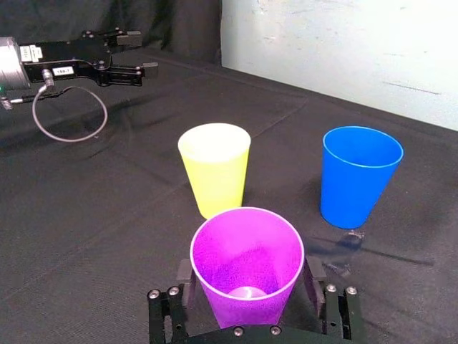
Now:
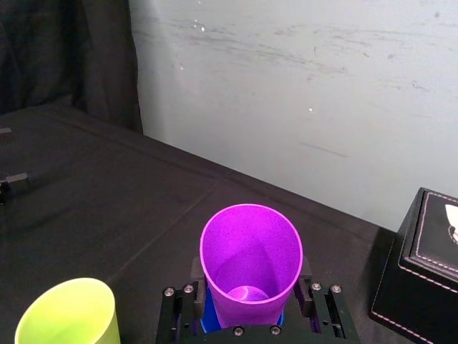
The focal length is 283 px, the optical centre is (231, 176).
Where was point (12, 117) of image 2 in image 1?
[115, 57]
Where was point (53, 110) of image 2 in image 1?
[147, 52]
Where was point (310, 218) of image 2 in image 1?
[404, 128]
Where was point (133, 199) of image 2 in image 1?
[229, 110]
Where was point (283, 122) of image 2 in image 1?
[366, 61]
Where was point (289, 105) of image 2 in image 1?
[376, 41]
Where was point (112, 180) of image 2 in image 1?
[208, 97]
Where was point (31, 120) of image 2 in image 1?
[131, 59]
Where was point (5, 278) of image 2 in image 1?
[136, 152]
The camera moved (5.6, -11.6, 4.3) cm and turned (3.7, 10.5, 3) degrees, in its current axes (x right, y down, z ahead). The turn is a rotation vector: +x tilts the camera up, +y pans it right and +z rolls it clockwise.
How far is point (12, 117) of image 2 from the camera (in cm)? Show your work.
In image 1: (115, 57)
Lens distortion: small
Without the rotation = (115, 57) rotated by (-3.7, -10.5, -3) degrees = (46, 75)
Parallax in y = 75 - 117 = -42 px
Pixels from centre = 75 - 176 = -101 px
Depth = (focal length * move down - pixels from centre * move ahead) / parallax = (283 * (-11.6) - (-101) * 4.3) / (-42) = (-3282.8 - (-434.3)) / (-42) = -2848.5 / (-42) = 67.8 cm
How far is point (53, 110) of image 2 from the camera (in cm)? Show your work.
In image 1: (147, 52)
Lens distortion: small
Without the rotation = (147, 52) rotated by (-3.7, -10.5, -3) degrees = (83, 71)
Parallax in y = 71 - 110 = -39 px
Pixels from centre = 71 - 176 = -105 px
Depth = (focal length * move down - pixels from centre * move ahead) / parallax = (283 * (-11.6) - (-105) * 4.3) / (-39) = (-3282.8 - (-451.5)) / (-39) = -2831.3 / (-39) = 72.6 cm
